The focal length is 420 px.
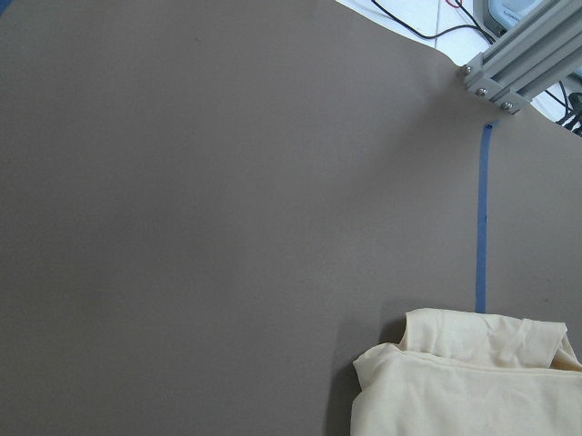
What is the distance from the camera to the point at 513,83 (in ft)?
1.312

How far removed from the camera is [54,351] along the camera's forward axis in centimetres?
21.8

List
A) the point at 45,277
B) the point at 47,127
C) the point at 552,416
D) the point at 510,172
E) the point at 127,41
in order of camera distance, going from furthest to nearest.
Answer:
the point at 510,172, the point at 552,416, the point at 127,41, the point at 47,127, the point at 45,277

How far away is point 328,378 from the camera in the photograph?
27.0 cm

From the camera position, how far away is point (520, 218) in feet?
1.280

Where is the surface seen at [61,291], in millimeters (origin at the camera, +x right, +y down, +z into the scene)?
(-125, 38, 229)

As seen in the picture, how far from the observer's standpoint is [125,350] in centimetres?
23.1

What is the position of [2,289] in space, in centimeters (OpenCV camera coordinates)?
(-15.0, 3.6, 21.8)

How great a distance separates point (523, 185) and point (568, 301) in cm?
11.3

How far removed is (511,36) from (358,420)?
1.143ft

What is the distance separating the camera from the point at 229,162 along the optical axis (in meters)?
0.295

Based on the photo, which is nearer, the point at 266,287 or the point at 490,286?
the point at 266,287

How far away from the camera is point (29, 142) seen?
249 mm

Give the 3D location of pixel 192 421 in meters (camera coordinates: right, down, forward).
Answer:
(-0.054, 0.110, 0.231)

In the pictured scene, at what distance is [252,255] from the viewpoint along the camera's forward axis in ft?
0.912

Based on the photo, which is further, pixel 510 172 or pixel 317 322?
pixel 510 172

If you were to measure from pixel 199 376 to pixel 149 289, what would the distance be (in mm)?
58

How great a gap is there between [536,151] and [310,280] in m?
0.300

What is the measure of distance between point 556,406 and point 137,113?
0.376 metres

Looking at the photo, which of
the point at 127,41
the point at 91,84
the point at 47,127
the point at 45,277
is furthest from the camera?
the point at 127,41

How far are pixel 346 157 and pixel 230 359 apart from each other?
0.177 metres

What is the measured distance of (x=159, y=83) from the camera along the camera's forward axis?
0.969 feet

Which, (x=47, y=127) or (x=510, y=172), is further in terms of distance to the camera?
(x=510, y=172)
